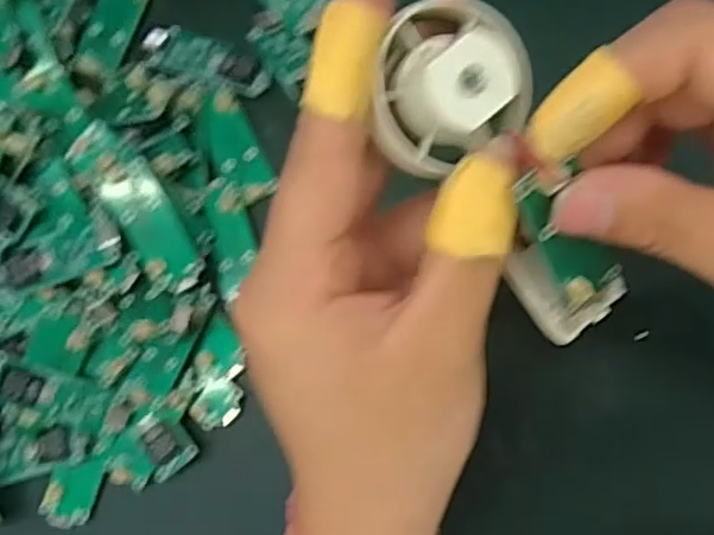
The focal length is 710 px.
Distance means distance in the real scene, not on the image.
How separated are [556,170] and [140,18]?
8.56 inches

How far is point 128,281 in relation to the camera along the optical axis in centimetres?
28.3

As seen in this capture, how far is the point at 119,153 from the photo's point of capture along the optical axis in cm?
28.8

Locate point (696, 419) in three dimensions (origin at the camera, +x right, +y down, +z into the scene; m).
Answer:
(0.150, 0.067, 0.291)

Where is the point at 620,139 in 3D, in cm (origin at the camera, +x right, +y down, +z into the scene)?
(6.4, -3.1, 16.7)

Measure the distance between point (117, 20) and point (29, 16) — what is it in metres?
0.031

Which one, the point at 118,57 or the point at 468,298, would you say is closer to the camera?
the point at 468,298

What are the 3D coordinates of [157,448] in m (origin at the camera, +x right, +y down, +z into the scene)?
(-0.077, 0.071, 0.285)

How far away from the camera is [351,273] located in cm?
17.5

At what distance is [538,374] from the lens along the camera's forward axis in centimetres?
31.3

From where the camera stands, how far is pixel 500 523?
0.299 metres

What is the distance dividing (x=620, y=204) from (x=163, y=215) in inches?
7.25

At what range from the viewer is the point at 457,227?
16.2 cm

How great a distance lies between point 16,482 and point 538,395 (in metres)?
0.218

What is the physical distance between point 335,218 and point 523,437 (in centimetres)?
18.8

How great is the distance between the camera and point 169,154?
11.49 inches

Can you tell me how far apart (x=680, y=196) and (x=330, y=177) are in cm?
7.9

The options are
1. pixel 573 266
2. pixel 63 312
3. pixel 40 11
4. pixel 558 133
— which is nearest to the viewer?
pixel 558 133

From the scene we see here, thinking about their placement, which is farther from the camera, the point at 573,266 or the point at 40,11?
the point at 40,11

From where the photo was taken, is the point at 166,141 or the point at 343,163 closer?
the point at 343,163

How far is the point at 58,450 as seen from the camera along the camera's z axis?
0.946 ft

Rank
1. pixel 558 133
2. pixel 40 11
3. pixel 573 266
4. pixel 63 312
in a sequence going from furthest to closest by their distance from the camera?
1. pixel 40 11
2. pixel 63 312
3. pixel 573 266
4. pixel 558 133

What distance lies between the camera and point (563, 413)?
0.310 m
